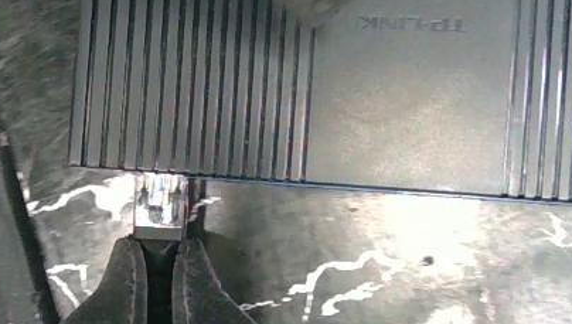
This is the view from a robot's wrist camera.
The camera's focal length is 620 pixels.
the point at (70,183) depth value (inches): 6.0
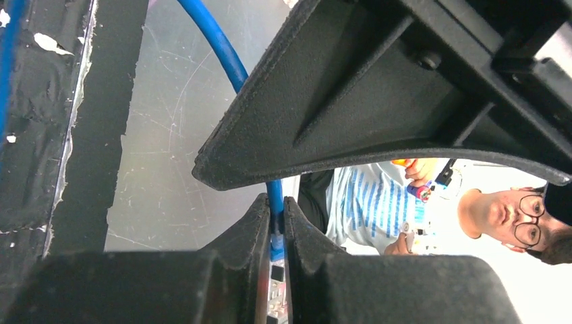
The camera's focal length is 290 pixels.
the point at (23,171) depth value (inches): 9.8
